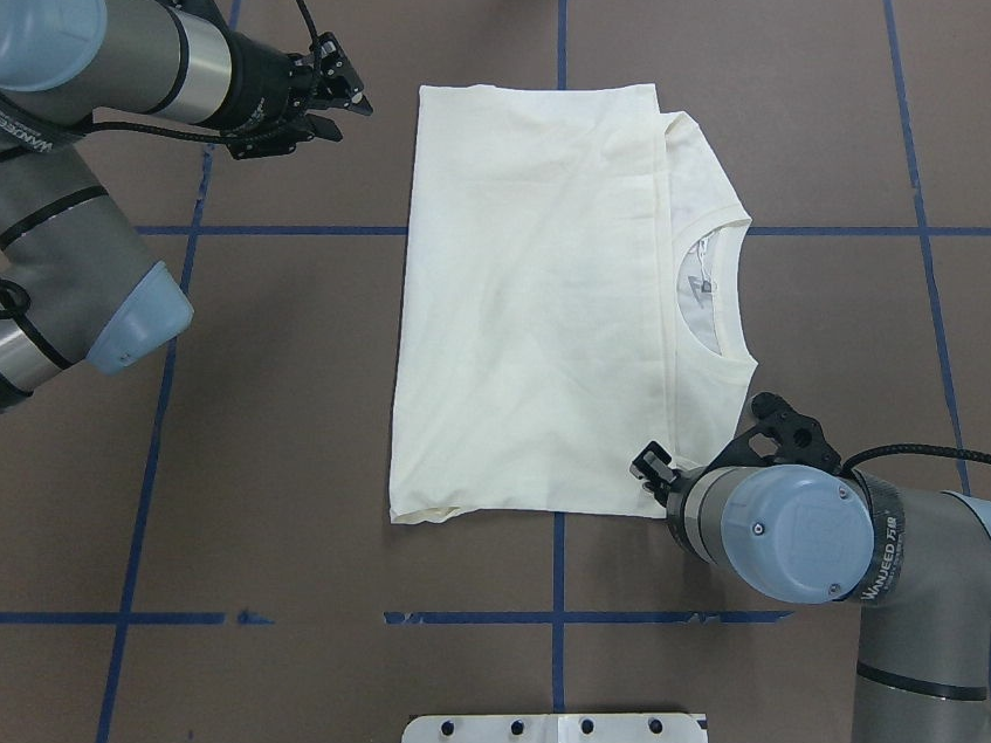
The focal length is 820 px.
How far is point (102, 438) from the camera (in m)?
0.815
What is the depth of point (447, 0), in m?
1.014
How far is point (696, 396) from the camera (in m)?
0.826
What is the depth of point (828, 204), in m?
0.918
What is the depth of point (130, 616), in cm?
75.6
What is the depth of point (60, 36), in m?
0.456
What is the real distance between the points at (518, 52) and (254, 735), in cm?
76.8
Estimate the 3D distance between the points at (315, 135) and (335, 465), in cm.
31.6
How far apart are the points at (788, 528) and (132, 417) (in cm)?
67.3
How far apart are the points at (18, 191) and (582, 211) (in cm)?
52.5
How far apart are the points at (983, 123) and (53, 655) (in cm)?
110.6
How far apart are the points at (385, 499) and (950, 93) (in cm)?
79.0
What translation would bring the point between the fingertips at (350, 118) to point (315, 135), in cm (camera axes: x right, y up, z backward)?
-2.4, -2.2, 2.8
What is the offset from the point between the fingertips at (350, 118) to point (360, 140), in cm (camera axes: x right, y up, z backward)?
-3.7, 1.9, -17.4
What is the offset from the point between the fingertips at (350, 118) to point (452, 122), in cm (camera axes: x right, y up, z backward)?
6.9, 3.9, -16.5
